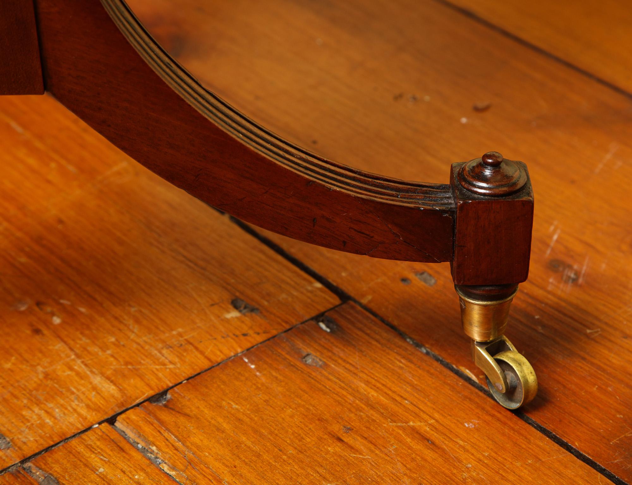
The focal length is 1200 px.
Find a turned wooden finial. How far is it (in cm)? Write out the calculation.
Position in the image: (491, 175)
Edge pixels: (458, 174), (525, 176)
Size in the image = sqrt((525 - 458)^2 + (176 - 174)^2) = 67 px
True size: about 3.9 cm
Depth = focal length * true size / size in the image = 1200 * 3.9 / 67 = 69.9 cm
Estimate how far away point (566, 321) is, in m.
0.832
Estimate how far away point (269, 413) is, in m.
0.753
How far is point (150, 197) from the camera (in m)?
0.940
